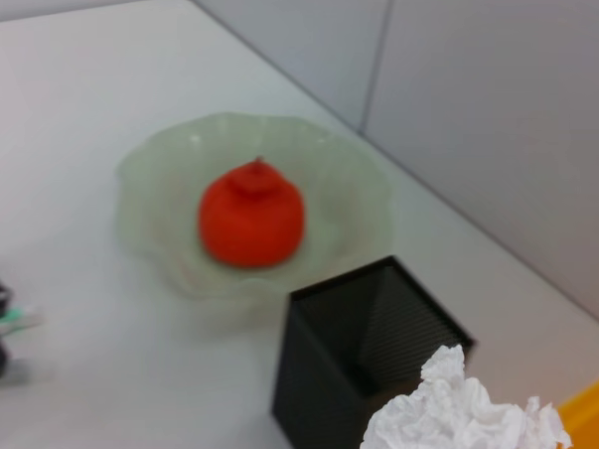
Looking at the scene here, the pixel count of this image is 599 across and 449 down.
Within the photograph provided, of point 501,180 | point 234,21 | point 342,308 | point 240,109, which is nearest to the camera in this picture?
point 342,308

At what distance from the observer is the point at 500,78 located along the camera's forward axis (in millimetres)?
472

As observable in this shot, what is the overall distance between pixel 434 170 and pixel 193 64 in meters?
0.323

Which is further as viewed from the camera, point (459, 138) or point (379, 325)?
point (459, 138)

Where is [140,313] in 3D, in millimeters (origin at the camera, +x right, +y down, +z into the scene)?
(-113, 63, 431)

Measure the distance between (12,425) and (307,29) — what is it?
0.476 m

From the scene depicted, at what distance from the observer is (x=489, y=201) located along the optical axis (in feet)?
1.714

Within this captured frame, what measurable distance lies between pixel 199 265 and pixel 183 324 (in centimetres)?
5.6

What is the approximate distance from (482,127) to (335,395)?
0.300m

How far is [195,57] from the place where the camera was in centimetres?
72.6

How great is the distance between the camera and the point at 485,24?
1.533 ft

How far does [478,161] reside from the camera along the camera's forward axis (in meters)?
0.519

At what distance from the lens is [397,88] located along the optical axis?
0.570 meters

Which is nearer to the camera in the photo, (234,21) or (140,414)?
(140,414)

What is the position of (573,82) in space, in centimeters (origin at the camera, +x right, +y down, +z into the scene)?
(19.3, -10.0, 42.4)

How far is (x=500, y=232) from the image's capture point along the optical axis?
524mm

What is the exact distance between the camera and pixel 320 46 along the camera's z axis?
2.115 feet

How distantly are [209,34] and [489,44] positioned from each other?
417 mm

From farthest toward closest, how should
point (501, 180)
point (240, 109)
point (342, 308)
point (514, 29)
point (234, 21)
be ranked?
1. point (234, 21)
2. point (240, 109)
3. point (501, 180)
4. point (514, 29)
5. point (342, 308)

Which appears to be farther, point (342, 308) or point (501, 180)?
point (501, 180)

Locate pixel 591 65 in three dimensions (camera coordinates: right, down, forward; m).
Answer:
(0.199, -0.109, 0.409)

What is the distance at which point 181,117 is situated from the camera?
2.048 feet

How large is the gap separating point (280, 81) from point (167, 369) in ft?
1.334
